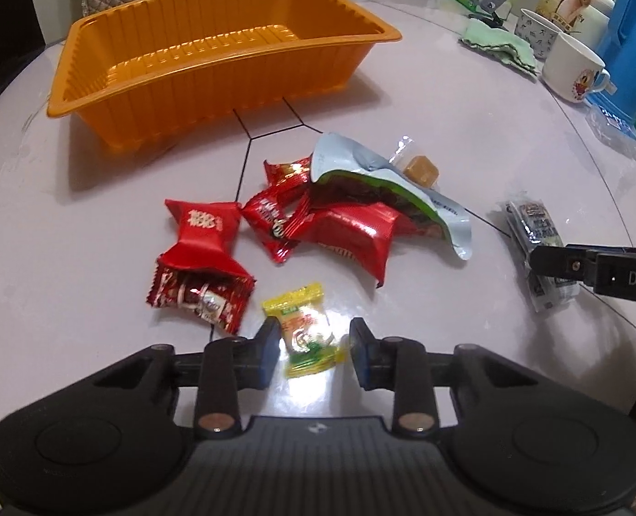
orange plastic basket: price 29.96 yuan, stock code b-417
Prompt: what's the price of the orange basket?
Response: 29.96 yuan

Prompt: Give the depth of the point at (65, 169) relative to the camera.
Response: 21.7cm

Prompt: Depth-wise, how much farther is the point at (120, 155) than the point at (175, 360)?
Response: 13.6cm

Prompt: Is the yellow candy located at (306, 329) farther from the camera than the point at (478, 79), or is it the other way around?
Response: the point at (478, 79)

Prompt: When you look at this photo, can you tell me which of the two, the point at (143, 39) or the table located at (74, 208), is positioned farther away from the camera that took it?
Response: the point at (143, 39)

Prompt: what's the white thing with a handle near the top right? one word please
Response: mug

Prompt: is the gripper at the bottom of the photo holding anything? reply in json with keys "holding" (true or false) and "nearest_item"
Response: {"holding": false, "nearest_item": "yellow and green candy packet"}

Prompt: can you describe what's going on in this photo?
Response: a black two-jaw gripper is reaching over a pale, shiny tabletop with wrapped candies scattered on it, most of them in red wrappers. an empty orange plastic basket sits at the upper left, and a couple of cups and a green cloth are at the upper right. part of another black gripper shows at the right edge, by a small clear-and-dark packet.

